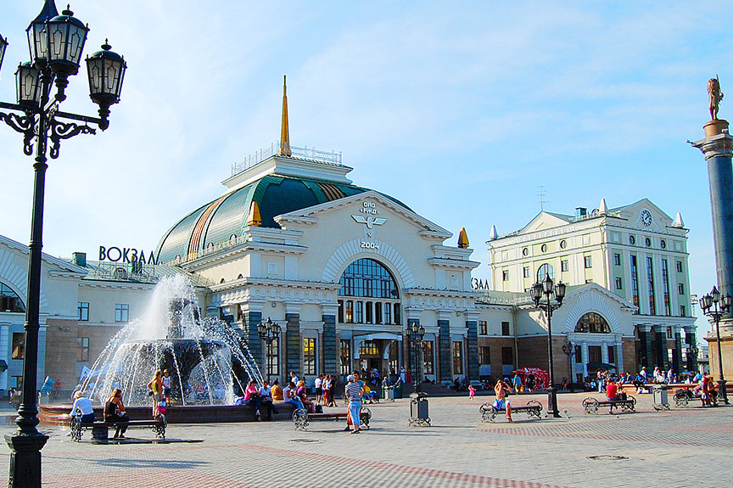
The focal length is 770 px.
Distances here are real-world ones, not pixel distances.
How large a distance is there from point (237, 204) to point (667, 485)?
50428mm

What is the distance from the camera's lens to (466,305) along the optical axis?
6220 cm

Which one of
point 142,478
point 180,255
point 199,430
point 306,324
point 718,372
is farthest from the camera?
point 180,255

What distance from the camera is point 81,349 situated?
164ft

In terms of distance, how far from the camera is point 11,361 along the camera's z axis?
146 ft

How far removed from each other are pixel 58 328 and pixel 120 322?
19.4 feet

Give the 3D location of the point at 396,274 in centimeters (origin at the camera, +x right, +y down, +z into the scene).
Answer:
(229, 237, 5932)

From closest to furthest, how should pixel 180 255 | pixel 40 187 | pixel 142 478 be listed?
1. pixel 40 187
2. pixel 142 478
3. pixel 180 255

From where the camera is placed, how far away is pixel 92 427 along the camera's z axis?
58.9ft

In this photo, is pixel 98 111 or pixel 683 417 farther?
pixel 683 417

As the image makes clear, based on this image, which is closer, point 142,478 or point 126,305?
point 142,478

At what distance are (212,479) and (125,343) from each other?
17.2m

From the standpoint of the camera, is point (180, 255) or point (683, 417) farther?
point (180, 255)

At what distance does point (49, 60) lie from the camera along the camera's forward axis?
8.04 meters

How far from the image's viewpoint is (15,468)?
7.17m

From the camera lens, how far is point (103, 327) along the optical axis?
51057 mm

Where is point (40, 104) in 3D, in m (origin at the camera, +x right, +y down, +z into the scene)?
(-3.71, -1.58, 8.52)

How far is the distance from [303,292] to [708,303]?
93.1ft

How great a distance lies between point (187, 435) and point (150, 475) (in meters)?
8.12

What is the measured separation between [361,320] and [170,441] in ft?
130

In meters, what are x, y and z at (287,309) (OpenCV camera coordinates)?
(-5.55, 4.57, 53.14)

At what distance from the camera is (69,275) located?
153 ft

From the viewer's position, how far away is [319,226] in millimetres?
55914
